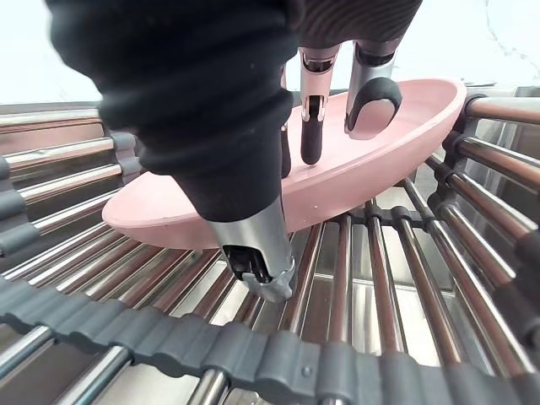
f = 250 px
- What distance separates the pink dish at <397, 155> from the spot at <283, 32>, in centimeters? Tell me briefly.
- distance from the pink dish at <397, 155> to the spot at <283, 32> is roughly 6 cm
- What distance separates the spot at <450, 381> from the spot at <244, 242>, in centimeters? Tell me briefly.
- distance from the spot at <450, 381> to the spot at <244, 242> is roughly 6 cm
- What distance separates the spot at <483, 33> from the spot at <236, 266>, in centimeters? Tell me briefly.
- distance from the spot at <483, 33> to the spot at <236, 266> is roughly 46 cm
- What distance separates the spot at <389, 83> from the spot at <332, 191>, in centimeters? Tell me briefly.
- distance from the spot at <389, 83> to the spot at <332, 191> is roughly 6 cm
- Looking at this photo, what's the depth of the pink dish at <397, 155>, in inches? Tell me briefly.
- From the viewpoint of this photo, the pink dish at <397, 155> is 3 in away.
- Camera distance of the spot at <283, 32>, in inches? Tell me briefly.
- From where the picture was taken, the spot at <283, 32> is about 2 in away.
